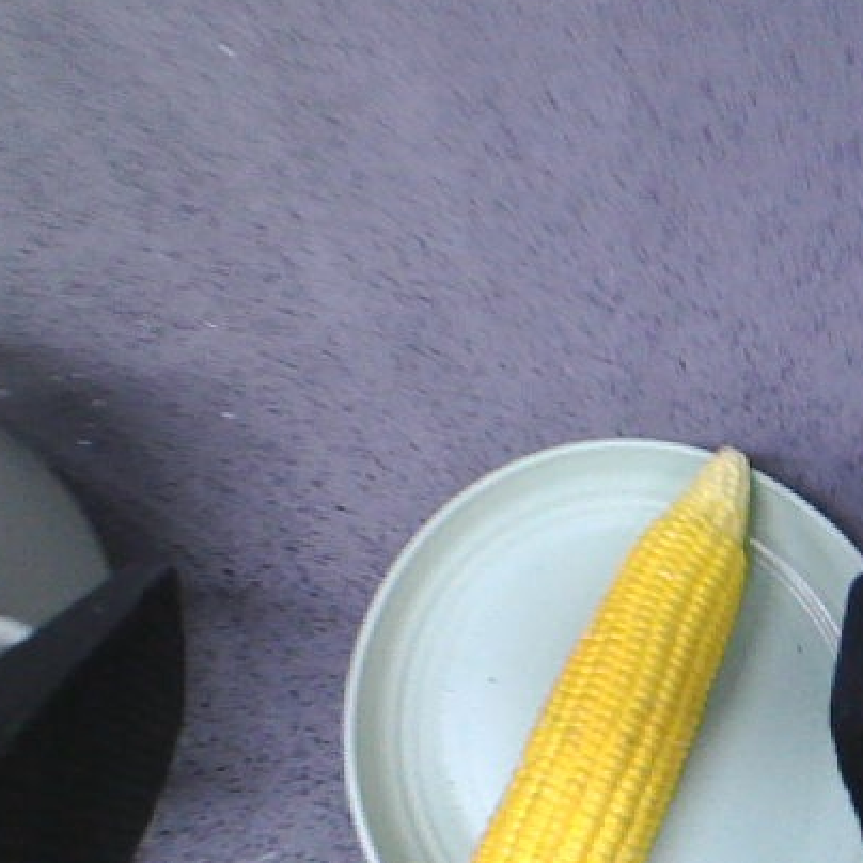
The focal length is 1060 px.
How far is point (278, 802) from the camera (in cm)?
38.9
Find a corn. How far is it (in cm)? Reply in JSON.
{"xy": [569, 838], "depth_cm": 32.7}
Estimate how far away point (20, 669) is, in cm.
9.1
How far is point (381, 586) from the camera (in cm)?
41.5
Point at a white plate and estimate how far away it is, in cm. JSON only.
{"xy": [483, 607], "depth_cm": 39.8}
